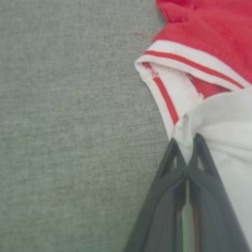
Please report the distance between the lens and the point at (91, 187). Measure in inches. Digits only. 4.2
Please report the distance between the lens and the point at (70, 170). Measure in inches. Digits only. 4.4
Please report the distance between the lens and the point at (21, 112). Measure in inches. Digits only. 5.1
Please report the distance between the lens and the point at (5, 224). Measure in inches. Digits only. 4.2
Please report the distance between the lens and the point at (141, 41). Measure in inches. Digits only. 5.6
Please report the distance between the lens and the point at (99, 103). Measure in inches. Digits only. 4.9
